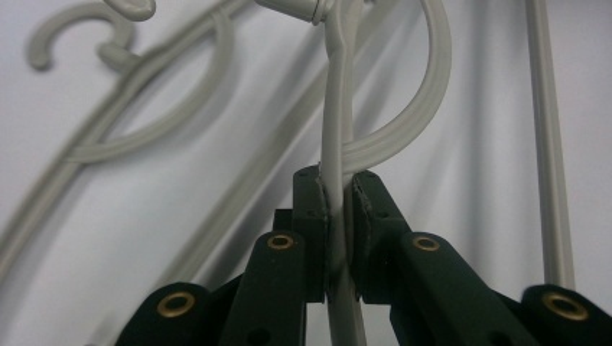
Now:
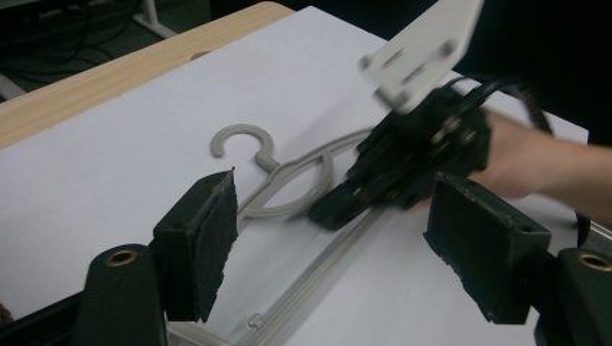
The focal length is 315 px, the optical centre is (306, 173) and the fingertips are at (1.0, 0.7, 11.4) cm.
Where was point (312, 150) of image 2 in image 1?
[191, 20]
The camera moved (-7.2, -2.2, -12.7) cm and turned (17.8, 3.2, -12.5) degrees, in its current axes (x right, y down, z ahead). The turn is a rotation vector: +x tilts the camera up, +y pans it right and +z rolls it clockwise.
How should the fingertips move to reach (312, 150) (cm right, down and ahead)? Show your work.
Match in image 1: (191, 20)
Lens distortion: small
With the camera's turn undone = (191, 20) rotated by (-17.8, -3.2, 12.5) degrees = (207, 105)
Shift in x = 207 − 312 = -105 px
Pixels from centre = 207 − 306 = -99 px
Depth = (focal length × move right − pixels from centre × move ahead) ÷ shift = (315 × (-7.2) − (-99) × (-12.7)) ÷ (-105) = (-2268 − 1257.3) ÷ (-105) = -3525.3 ÷ (-105) = 33.6 cm
Right of the camera = (x − centre x) × depth ÷ focal length = (312 − 306) × 33.6 ÷ 315 = 0.6 cm
Down from the camera = (y − centre y) × depth ÷ focal length = (150 − 173) × 33.6 ÷ 315 = -2.5 cm
Offset = (right, down, depth) − fingertips = (0.6, -2.5, 33.6) − (1.0, 0.7, 11.4) = (-0.4, -3.2, 22.2) cm
Is that point where the fingertips would close? no
